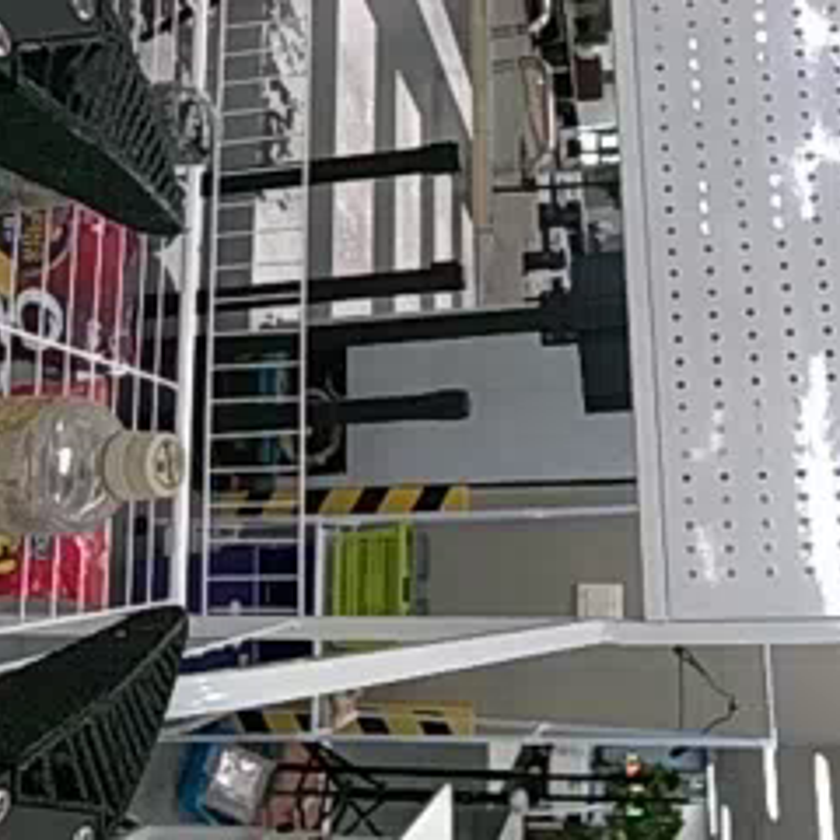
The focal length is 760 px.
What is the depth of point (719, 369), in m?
0.519
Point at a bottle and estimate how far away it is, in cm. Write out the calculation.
Location: (19, 467)
Opposite edges: (33, 397), (33, 533)
Size in pixels = 533 - 397 = 136 px
Actual size ≈ 6.0 cm
Depth = focal length × actual size / size in pixels = 760 × 6.0 / 136 = 33.5 cm
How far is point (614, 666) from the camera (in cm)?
203.4
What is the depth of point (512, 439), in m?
2.247
